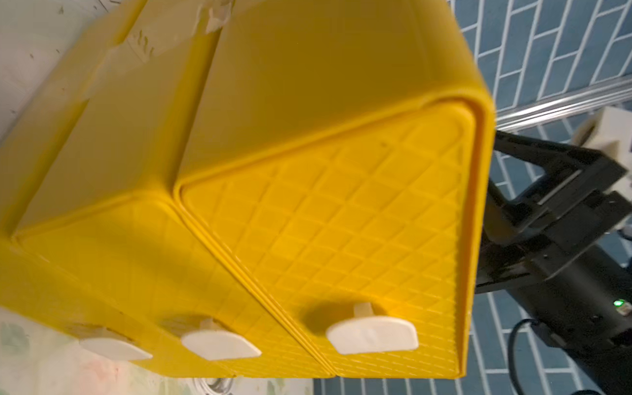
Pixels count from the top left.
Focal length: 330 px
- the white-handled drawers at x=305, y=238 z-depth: 95mm
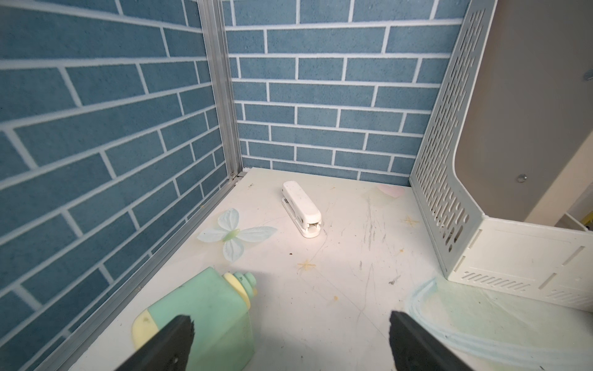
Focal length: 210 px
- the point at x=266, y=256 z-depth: 287mm
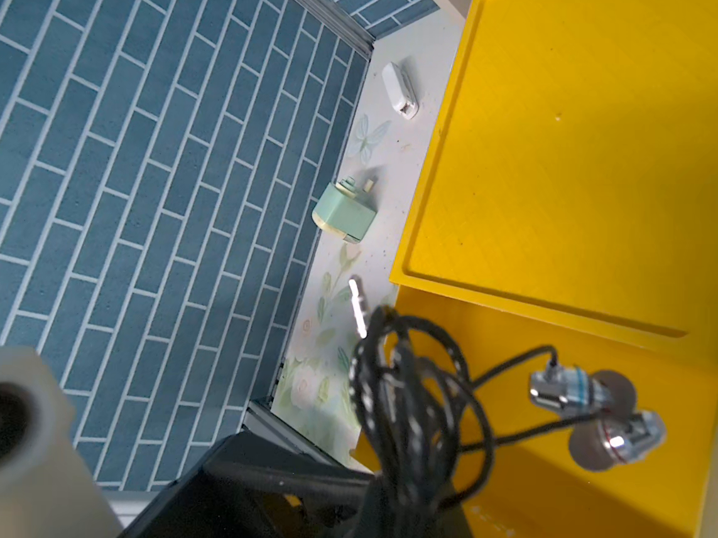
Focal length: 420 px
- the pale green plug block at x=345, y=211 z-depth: 661mm
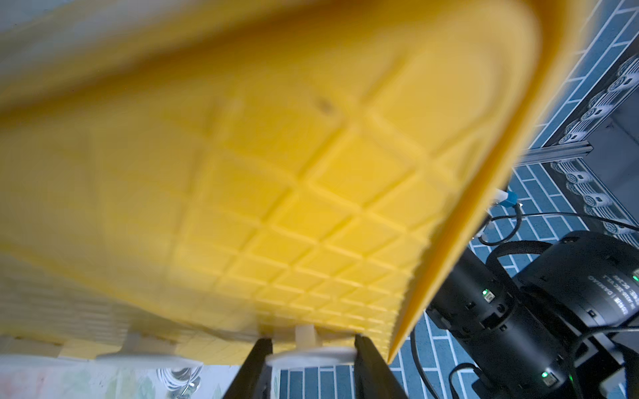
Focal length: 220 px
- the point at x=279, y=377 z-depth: 558mm
